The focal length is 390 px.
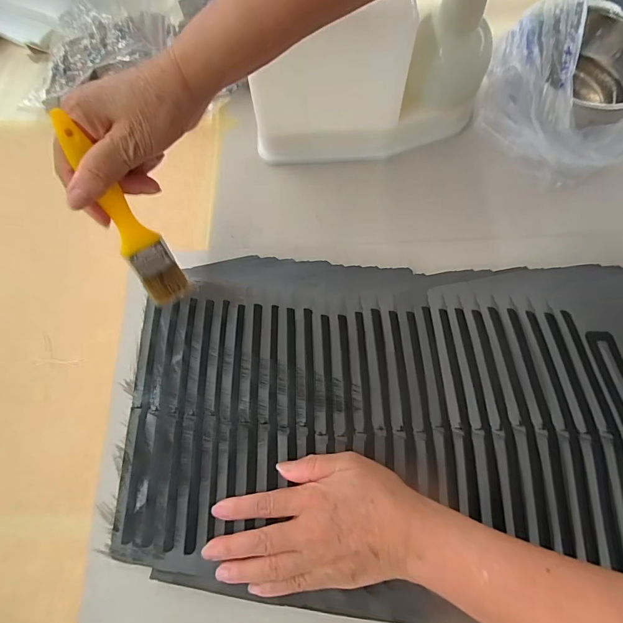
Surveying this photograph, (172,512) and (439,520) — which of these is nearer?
(439,520)

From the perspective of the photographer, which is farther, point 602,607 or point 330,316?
point 330,316

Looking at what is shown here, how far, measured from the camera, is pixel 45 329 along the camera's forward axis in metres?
0.395

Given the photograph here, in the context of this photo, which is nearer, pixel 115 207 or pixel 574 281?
pixel 115 207

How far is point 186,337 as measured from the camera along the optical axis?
38.4cm

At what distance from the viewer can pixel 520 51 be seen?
0.393 metres

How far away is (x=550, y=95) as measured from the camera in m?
0.375

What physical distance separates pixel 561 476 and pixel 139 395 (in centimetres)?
37.1

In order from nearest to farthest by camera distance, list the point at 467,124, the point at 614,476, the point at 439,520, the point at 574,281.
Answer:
the point at 439,520
the point at 614,476
the point at 574,281
the point at 467,124

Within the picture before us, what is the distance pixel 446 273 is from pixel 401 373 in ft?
0.381

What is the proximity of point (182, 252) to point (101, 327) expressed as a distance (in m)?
0.111

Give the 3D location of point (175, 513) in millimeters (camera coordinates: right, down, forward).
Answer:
(-116, 172, 332)

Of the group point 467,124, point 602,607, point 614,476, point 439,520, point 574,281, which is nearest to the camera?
point 602,607

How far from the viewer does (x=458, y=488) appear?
1.006 ft

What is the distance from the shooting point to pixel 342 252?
0.410 metres

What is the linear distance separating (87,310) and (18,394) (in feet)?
0.326

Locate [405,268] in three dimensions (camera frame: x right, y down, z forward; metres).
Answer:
(0.095, -0.043, 0.397)

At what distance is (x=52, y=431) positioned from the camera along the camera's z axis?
36.1cm

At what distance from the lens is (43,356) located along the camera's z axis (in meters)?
0.384

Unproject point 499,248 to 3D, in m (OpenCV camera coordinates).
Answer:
(0.197, -0.066, 0.408)

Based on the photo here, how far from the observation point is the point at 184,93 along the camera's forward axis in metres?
0.273

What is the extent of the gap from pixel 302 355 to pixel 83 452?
21.7cm

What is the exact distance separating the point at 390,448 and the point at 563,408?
0.155m
